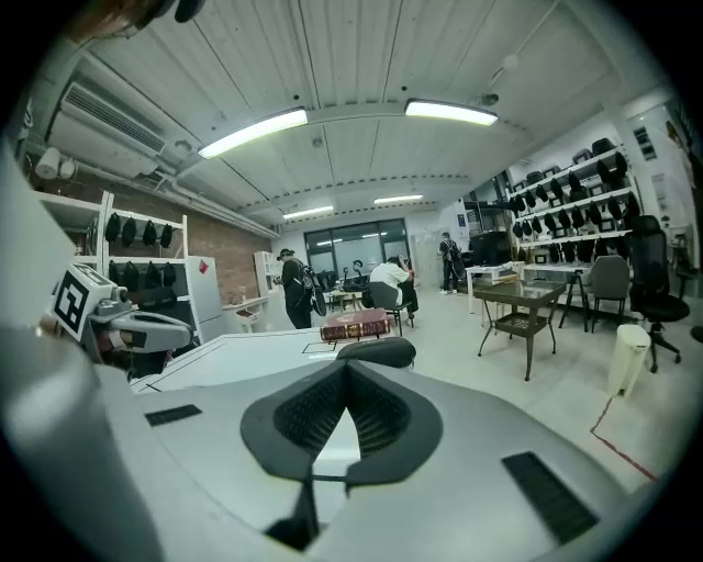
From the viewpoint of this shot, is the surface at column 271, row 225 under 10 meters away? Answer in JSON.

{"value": true}

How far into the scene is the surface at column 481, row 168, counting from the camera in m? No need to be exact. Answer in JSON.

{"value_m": 2.8}

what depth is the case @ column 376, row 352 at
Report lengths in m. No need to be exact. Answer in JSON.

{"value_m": 0.3}

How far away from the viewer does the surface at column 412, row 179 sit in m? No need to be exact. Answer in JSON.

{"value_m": 3.3}

